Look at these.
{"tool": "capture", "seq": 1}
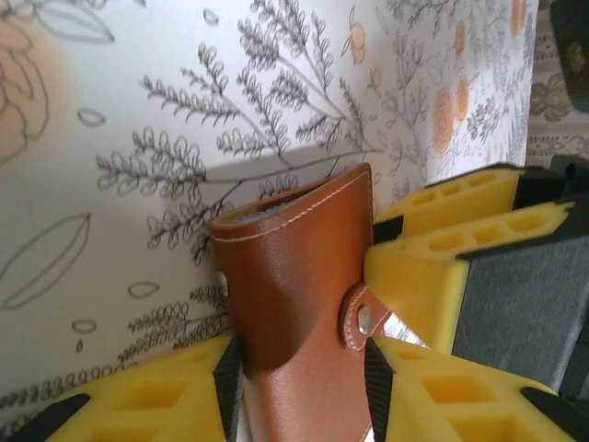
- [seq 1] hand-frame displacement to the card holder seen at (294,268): 3 mm to the left, 21 mm up and 9 mm forward.
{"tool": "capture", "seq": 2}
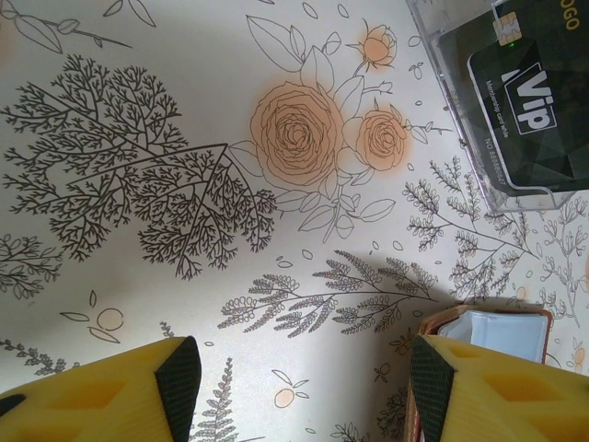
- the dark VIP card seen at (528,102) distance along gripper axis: 93 mm.
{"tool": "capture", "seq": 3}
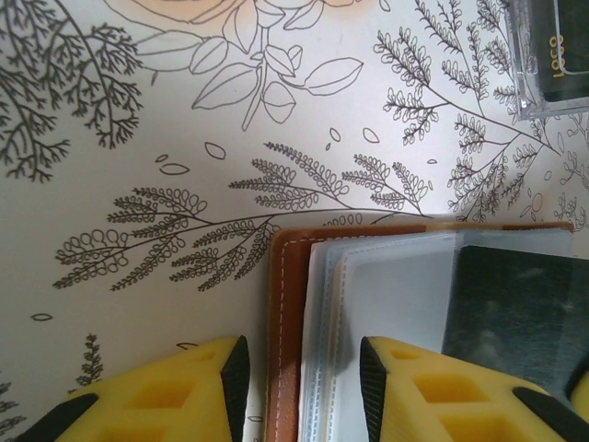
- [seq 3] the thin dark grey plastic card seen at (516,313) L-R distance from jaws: 66 mm to the right.
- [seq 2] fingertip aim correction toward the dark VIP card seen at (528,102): 99 mm to the right and 51 mm up.
